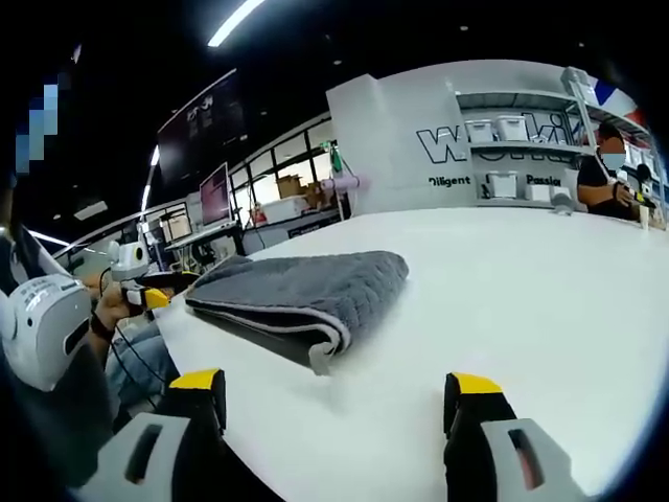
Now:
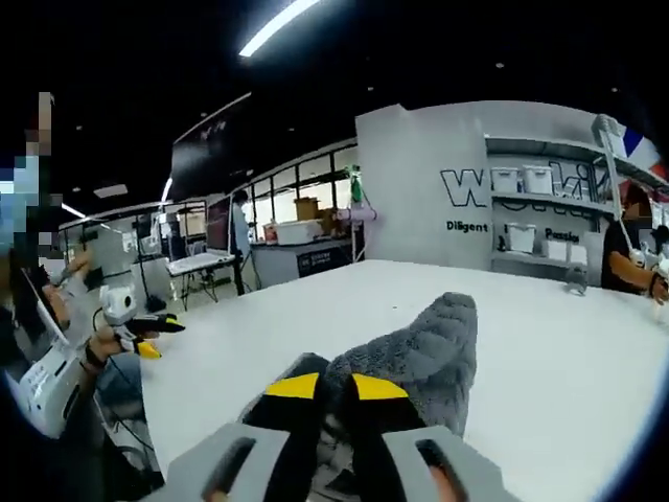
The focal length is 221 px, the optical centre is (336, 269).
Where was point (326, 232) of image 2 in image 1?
[312, 206]
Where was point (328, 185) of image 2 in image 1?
[307, 163]
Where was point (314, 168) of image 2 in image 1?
[289, 150]
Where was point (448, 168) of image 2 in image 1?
[424, 128]
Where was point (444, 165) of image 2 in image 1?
[419, 126]
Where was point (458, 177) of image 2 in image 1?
[434, 135]
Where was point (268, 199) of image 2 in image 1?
[247, 188]
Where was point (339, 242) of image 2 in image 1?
[326, 213]
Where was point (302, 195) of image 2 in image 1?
[283, 174]
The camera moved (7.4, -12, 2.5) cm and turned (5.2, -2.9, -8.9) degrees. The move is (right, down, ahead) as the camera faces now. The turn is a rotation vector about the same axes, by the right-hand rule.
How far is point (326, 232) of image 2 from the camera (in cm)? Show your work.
In image 1: (312, 206)
Lens distortion: small
Corrected for the turn = (312, 206) rotated by (-5.2, 2.9, 8.9) degrees = (332, 225)
Parallax in y = 225 - 232 = -7 px, too small to triangulate
Estimated depth: about 295.9 cm
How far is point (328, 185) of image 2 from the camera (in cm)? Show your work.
In image 1: (307, 163)
Lens distortion: too large to triangulate
Estimated depth: about 399.1 cm
